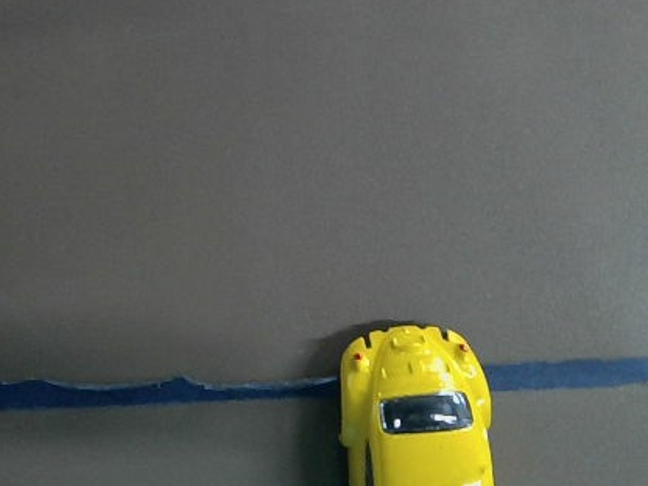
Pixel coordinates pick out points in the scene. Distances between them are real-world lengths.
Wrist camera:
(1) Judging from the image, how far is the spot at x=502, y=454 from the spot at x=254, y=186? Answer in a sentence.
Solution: They're about 4.9 in apart.
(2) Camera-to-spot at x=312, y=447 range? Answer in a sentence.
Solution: I'd estimate 9.5 in.
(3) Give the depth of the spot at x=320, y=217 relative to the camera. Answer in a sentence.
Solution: The camera is 9.4 in from the spot at x=320, y=217.
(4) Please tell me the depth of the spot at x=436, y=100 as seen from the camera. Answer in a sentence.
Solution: The camera is 9.5 in from the spot at x=436, y=100.
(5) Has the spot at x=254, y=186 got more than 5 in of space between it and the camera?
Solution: Yes
